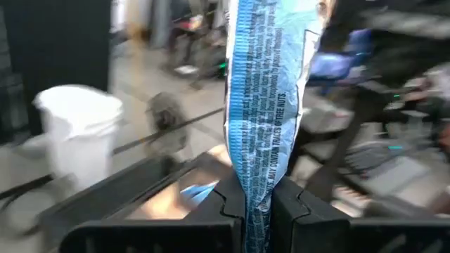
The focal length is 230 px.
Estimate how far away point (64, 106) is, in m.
1.321
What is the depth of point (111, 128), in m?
1.503
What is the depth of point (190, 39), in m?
4.481
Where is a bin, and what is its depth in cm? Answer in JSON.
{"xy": [81, 112], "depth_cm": 131.9}
